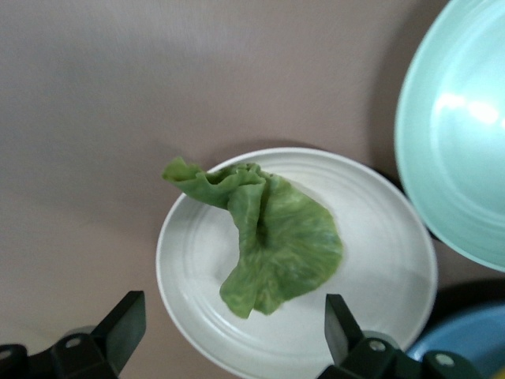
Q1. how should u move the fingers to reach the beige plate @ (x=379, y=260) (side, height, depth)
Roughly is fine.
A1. 10 centimeters to the right; 1 centimeter up; 6 centimeters forward

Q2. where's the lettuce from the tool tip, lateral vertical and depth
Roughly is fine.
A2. 3 centimeters to the right; 3 centimeters up; 6 centimeters forward

